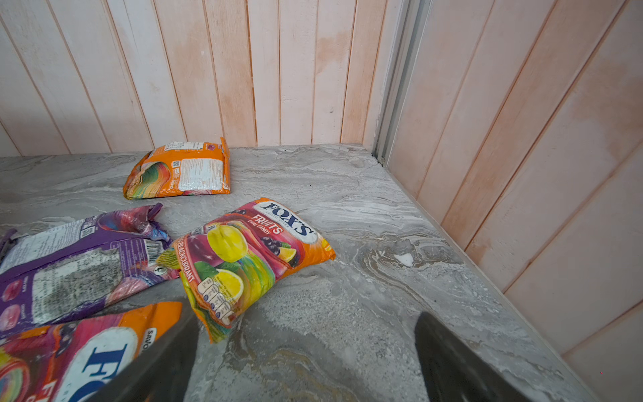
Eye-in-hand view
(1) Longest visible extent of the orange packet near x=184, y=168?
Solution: 14.7 cm.
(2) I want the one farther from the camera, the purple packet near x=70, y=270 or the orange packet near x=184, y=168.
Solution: The orange packet.
